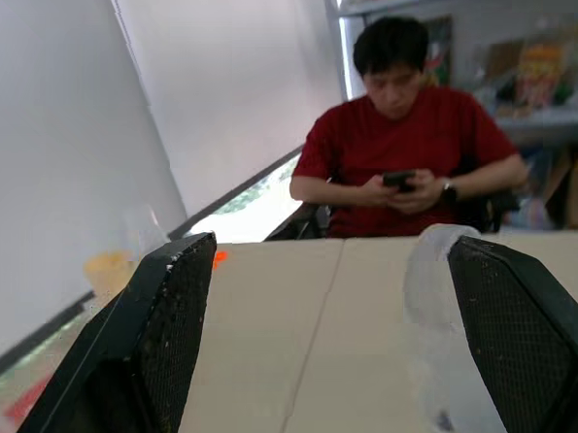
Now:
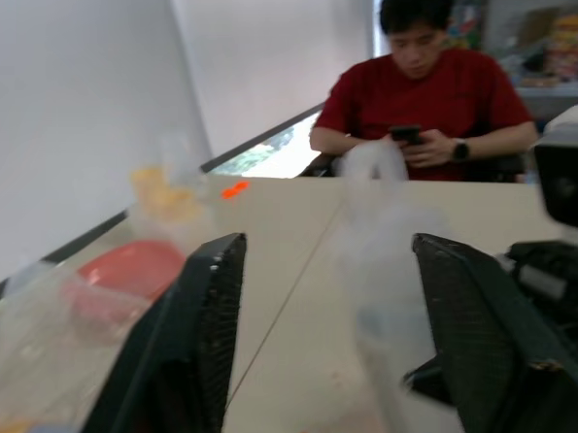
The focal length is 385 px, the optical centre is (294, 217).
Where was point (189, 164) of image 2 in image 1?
[158, 235]
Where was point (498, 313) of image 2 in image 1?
on the gripper
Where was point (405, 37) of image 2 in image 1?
[383, 78]
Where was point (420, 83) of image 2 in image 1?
[399, 123]
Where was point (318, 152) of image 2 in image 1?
[299, 202]
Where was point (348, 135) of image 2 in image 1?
[328, 181]
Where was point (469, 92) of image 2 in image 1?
[451, 129]
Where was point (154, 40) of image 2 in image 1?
[114, 99]
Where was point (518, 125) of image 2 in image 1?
[505, 159]
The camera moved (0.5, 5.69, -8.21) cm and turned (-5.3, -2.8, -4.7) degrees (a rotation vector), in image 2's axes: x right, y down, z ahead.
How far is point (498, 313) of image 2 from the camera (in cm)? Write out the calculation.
Match in image 1: it moves with the camera, so can't triangulate
Depth by eye: about 6.4 cm
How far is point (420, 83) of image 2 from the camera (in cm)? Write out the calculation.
Match in image 1: (399, 123)
Lens distortion: small
With the camera's turn undone = (399, 123) rotated by (5.3, 2.8, 4.7) degrees = (432, 93)
Shift in x = 432 - 420 = 12 px
Pixels from centre = 432 - 294 = 138 px
Depth = (focal length * move right - pixels from centre * move ahead) / shift = (385 * 0.5 - 138 * (-8.21)) / 12 = (192.5 - (-1132.98)) / 12 = 1325.48 / 12 = 110.5 cm
